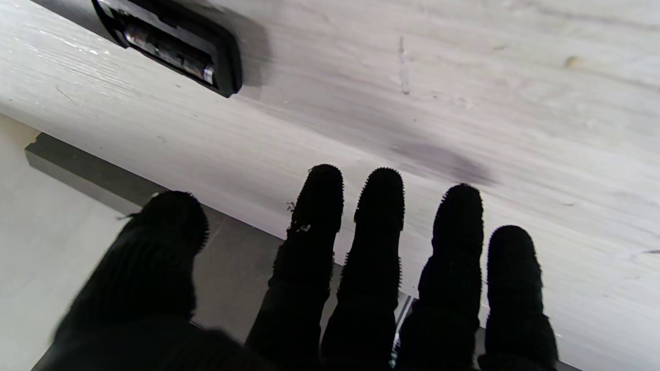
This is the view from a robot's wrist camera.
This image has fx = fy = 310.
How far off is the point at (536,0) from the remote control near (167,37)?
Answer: Close to 12.8 centimeters.
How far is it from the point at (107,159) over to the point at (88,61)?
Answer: The distance is about 31.1 centimeters.
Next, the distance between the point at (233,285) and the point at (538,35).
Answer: Close to 43.9 centimeters.
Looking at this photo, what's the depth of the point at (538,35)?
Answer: 7.3 centimeters from the camera.
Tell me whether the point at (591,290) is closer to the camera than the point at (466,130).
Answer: no
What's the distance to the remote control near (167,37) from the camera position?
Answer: It's roughly 12.6 centimeters from the lens.
